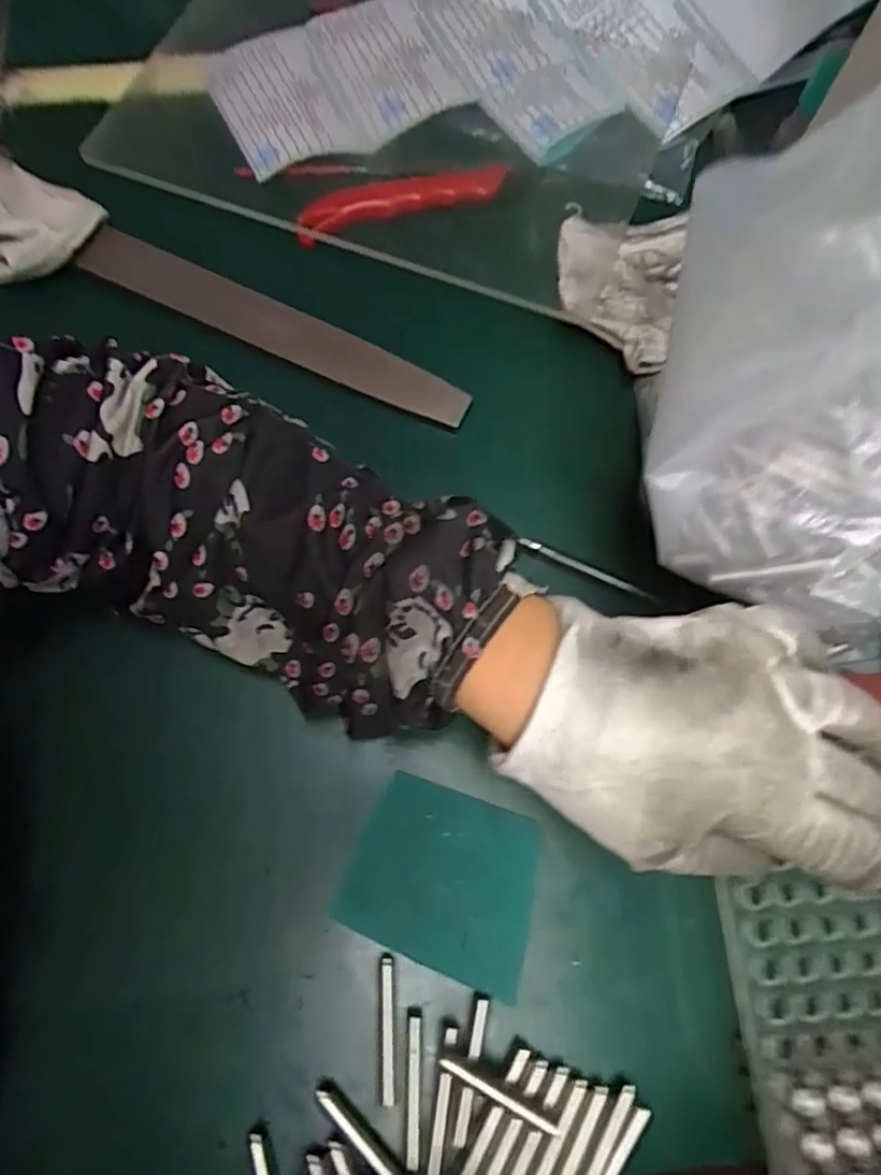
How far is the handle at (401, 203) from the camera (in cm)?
35.3
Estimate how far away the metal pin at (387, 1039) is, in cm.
24.8
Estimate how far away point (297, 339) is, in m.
0.331
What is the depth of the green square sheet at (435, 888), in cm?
26.4
